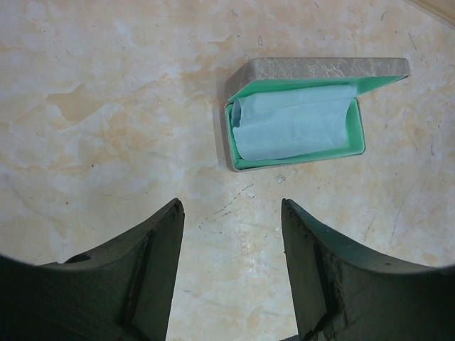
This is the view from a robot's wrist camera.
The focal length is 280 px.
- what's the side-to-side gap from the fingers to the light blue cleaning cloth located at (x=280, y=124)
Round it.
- Right 5 centimeters.
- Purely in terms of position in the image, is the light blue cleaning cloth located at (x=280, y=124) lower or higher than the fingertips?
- Higher.
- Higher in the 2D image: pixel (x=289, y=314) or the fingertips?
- The fingertips.
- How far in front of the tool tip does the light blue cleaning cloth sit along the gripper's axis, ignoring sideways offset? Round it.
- Approximately 14 centimeters.
